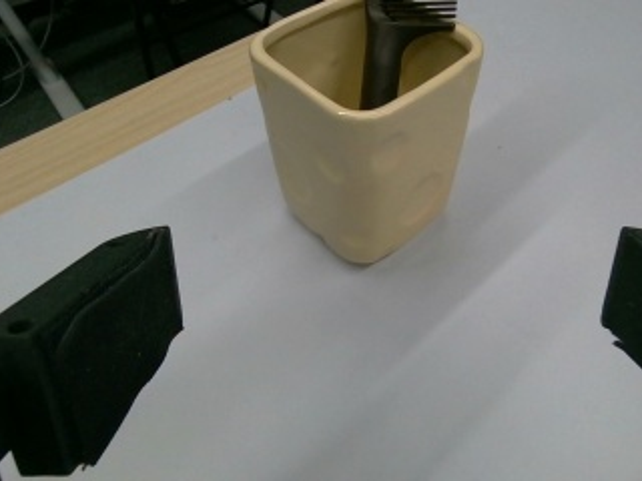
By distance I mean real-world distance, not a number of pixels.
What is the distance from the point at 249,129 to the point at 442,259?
0.564 feet

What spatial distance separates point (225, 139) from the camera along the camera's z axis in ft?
1.051

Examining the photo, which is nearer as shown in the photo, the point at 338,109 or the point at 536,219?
the point at 338,109

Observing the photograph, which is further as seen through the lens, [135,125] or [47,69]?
[47,69]

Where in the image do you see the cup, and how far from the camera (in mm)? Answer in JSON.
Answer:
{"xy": [370, 141], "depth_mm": 165}

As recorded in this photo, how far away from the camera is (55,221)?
288 millimetres

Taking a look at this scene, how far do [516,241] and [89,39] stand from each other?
1.839m

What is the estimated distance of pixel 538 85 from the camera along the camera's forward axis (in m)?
0.332

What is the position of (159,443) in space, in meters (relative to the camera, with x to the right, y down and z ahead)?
(-0.073, 0.093, 0.204)

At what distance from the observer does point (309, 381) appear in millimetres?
214

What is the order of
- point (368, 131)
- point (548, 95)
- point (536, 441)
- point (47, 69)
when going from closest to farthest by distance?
point (368, 131), point (536, 441), point (548, 95), point (47, 69)

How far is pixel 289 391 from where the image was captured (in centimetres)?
21.2

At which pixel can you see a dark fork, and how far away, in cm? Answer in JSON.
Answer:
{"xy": [400, 41], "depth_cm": 20.0}

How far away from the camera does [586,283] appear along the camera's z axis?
0.230 m

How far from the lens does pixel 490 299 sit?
9.06 inches

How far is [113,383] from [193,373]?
6.17 inches

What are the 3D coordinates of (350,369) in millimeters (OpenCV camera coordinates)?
(15, 64, 216)

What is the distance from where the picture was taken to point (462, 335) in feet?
0.721

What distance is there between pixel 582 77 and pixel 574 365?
251 millimetres
